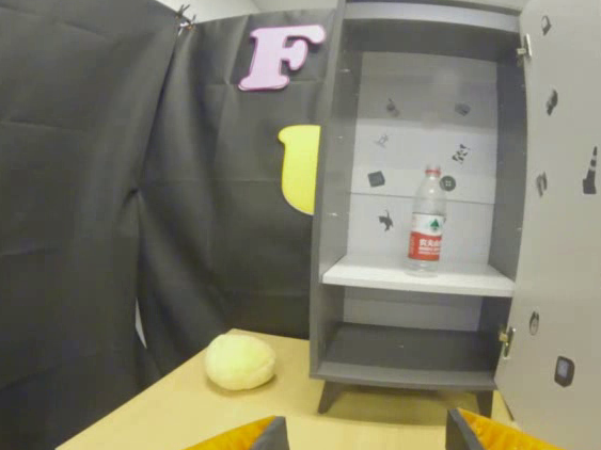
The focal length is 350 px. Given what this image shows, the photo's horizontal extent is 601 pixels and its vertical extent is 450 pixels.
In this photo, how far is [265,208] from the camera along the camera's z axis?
3.620 ft

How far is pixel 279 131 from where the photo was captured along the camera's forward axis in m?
1.113

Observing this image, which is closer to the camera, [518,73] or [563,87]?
[563,87]

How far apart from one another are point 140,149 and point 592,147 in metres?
1.315

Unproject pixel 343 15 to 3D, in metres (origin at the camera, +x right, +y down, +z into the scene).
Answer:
(0.060, -0.497, 0.579)

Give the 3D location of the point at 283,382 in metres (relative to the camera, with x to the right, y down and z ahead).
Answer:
(-0.060, 0.457, 0.796)

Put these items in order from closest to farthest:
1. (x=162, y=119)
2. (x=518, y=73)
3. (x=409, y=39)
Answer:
(x=518, y=73)
(x=409, y=39)
(x=162, y=119)

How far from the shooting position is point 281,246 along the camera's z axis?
3.582 ft

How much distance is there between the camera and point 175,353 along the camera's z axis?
121.7 cm

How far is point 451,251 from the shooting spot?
0.821 metres

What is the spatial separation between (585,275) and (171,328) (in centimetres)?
130.3

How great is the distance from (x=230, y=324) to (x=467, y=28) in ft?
4.087

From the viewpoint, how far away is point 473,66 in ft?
2.529

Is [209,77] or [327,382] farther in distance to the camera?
[209,77]

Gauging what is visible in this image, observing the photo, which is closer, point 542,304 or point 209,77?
point 542,304

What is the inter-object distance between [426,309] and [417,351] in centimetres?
16.3

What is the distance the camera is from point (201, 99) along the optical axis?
3.909 ft

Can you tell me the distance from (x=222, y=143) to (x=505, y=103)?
2.955 ft

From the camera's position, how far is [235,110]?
45.56 inches

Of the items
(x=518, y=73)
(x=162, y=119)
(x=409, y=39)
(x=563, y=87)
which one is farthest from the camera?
(x=162, y=119)

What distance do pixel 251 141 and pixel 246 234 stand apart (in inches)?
14.05

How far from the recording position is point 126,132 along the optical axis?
3.576ft

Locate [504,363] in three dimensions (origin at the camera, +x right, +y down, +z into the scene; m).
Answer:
(0.365, 0.288, 0.493)
